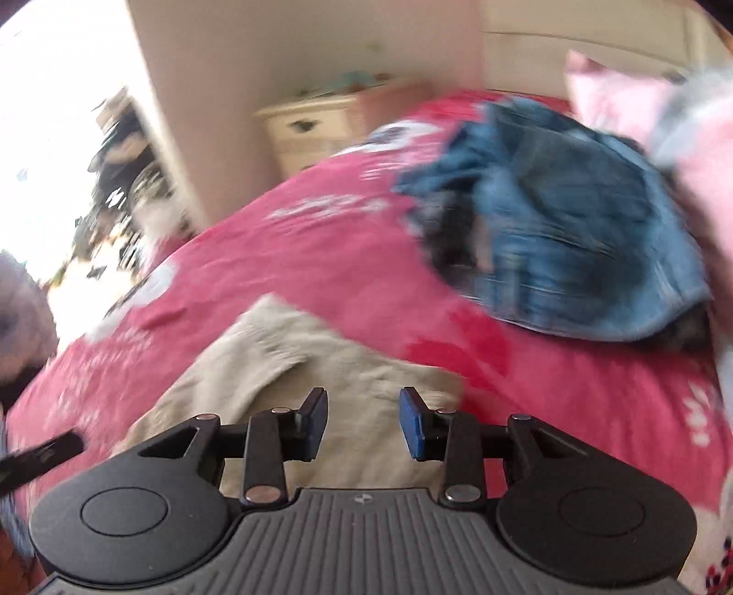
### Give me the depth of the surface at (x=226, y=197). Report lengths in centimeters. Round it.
138 centimeters

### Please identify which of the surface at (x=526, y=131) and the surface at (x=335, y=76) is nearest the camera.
the surface at (x=526, y=131)

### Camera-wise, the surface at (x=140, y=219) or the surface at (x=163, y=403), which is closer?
the surface at (x=163, y=403)

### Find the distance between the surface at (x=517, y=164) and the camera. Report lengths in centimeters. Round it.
26 centimeters

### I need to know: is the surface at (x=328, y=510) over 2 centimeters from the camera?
yes

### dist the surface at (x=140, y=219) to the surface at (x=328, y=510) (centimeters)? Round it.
171 centimeters

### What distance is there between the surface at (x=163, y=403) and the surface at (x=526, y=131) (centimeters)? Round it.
42 centimeters

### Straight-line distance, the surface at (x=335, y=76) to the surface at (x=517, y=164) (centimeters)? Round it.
142 centimeters

